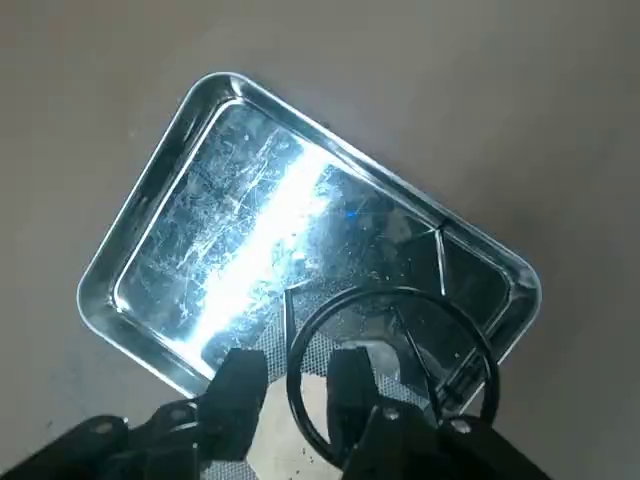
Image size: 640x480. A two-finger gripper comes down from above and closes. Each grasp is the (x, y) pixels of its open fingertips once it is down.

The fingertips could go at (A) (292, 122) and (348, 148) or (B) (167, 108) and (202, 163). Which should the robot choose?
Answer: B

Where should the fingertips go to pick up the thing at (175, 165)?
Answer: [[300, 159], [340, 110]]

